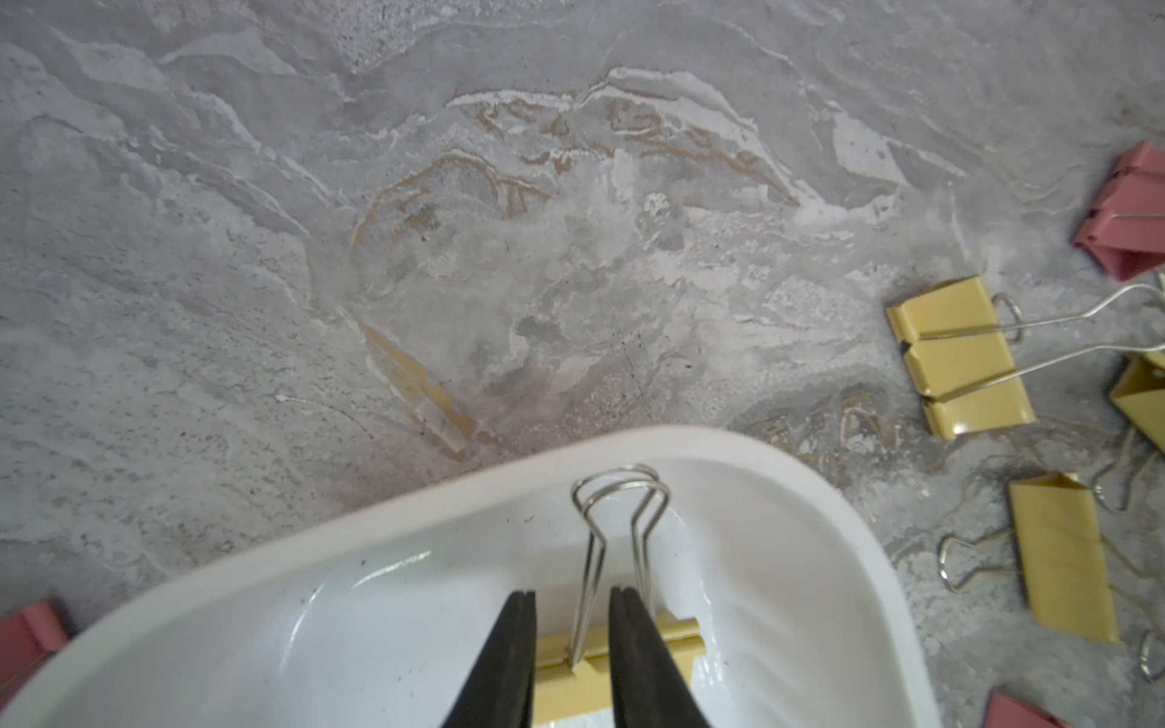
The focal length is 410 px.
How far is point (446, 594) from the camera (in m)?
0.124
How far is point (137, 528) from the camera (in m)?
0.115
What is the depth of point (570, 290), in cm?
13.6
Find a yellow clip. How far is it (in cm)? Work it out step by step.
Location: (956, 362)
Edges: (913, 380), (1007, 345)
Apparent size = sqrt((1007 - 913)^2 + (380 - 345)^2) = 100 px
Actual size: about 3.8 cm
Depth = focal length * actual size / apparent size = 410 * 3.8 / 100 = 15.6 cm
